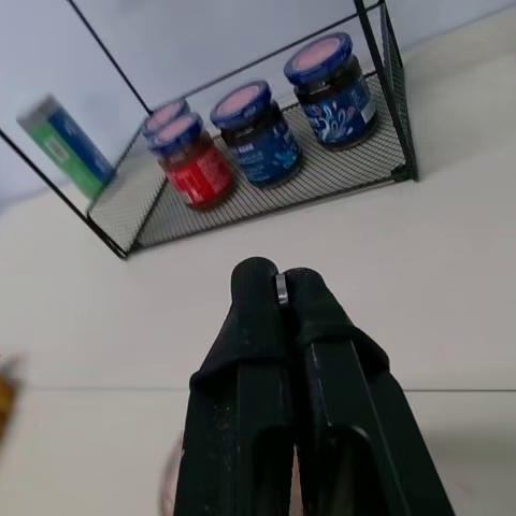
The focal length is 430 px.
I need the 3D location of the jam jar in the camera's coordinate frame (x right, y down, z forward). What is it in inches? (2.8, -5.8, 13.2)
